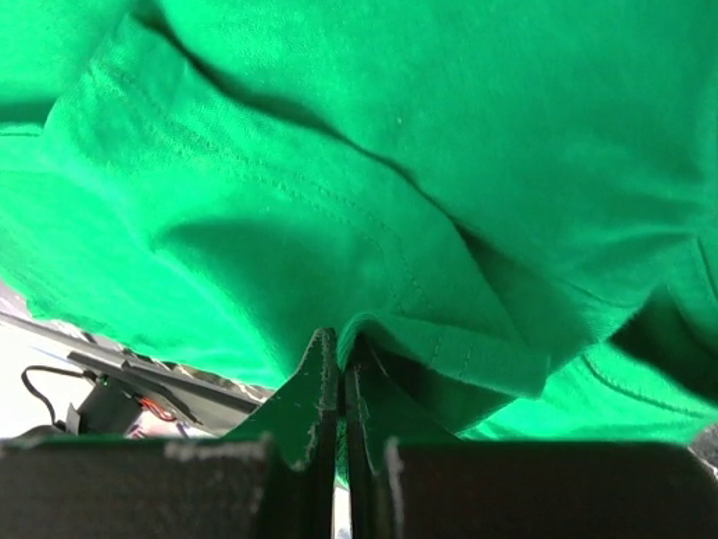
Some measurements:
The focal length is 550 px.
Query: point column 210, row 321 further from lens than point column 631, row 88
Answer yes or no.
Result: yes
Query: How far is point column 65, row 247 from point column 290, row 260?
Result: Looks like 9.4 inches.
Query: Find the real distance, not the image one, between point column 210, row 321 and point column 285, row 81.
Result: Looks like 8.5 inches.
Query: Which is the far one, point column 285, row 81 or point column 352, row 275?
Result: Point column 352, row 275 is more distant.
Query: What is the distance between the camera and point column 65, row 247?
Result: Looks like 13.6 inches.
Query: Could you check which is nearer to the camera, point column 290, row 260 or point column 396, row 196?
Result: The closer one is point column 396, row 196.
